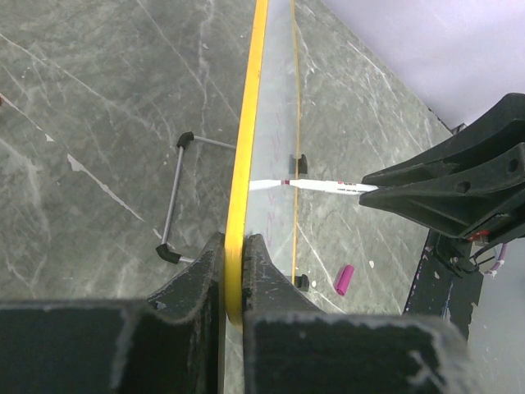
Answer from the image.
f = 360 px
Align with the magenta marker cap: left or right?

Right

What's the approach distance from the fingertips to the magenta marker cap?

0.138 m

